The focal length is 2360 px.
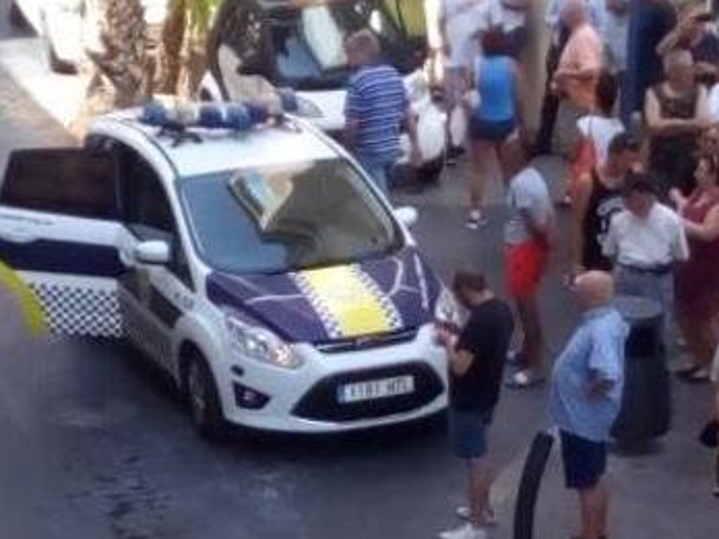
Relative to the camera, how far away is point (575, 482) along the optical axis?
11.9m

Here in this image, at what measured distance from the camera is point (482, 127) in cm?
1753

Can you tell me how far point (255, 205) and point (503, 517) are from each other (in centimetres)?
272

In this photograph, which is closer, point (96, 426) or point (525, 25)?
point (96, 426)

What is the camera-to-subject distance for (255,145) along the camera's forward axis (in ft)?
48.5

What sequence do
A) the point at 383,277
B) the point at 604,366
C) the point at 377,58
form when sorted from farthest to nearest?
the point at 377,58 → the point at 383,277 → the point at 604,366

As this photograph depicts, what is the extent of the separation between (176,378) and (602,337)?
135 inches

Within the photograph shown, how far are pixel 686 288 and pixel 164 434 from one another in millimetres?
3285

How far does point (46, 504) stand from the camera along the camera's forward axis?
42.9 feet

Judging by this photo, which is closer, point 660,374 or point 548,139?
point 660,374

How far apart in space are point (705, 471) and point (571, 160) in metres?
6.11

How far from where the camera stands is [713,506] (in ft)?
42.1

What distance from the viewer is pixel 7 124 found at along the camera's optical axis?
68.8ft

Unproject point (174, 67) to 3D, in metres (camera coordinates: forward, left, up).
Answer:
(21.76, 1.71, 1.87)

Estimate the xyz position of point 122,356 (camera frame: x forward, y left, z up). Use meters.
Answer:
(15.33, 1.54, -0.57)

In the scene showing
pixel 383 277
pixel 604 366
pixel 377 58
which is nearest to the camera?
pixel 604 366

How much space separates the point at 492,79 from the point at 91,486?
5471 mm

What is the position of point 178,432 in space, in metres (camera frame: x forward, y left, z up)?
(14.07, 1.08, -0.97)

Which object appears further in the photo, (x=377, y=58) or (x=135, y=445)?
(x=377, y=58)

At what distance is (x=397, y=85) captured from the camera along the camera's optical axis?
1669 centimetres

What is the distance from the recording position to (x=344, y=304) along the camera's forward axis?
44.6 feet

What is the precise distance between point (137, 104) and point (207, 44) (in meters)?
1.16

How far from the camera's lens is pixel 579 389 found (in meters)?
11.7
